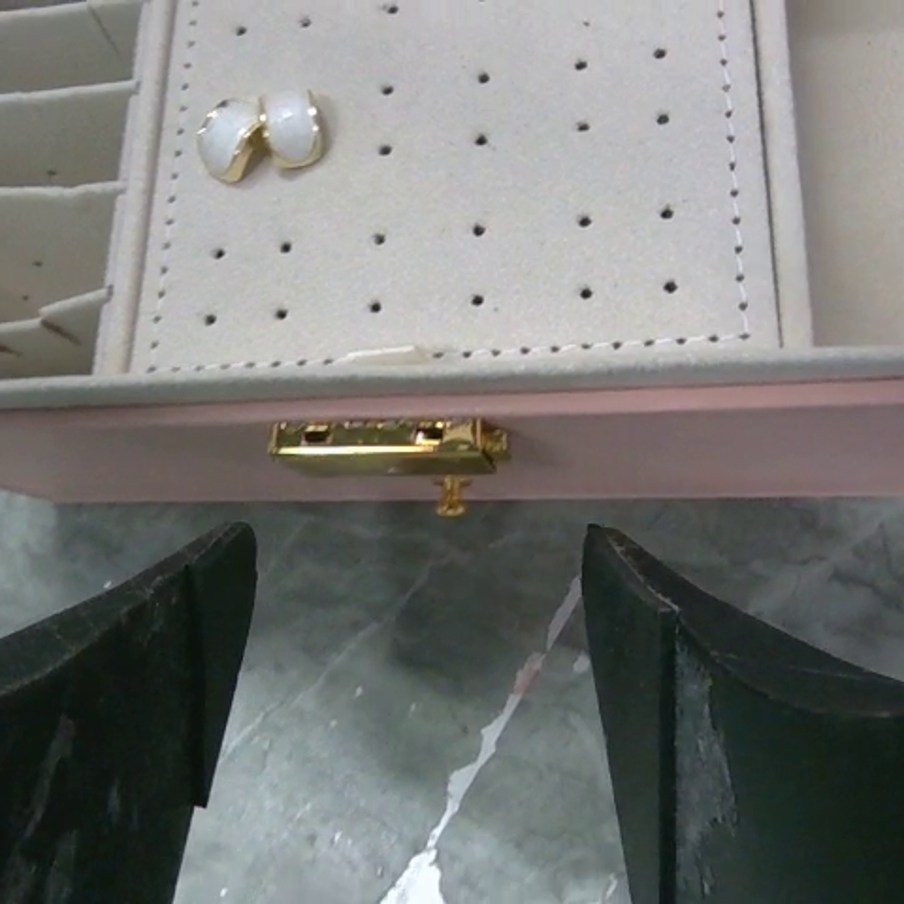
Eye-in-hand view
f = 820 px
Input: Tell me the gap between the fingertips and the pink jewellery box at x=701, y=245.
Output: Around 71 mm
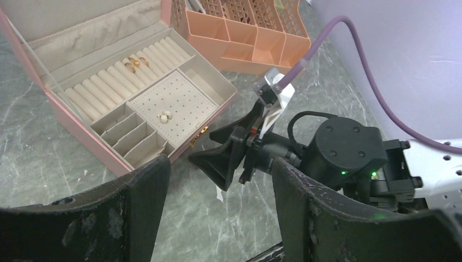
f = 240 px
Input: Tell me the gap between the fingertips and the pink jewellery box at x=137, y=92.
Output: Around 252 mm
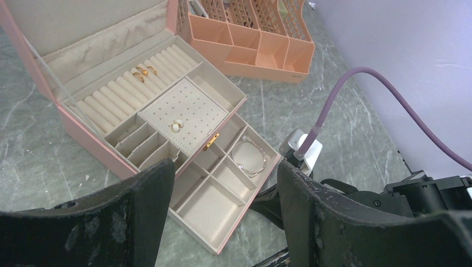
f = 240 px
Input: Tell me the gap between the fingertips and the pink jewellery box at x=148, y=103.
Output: Around 242 mm
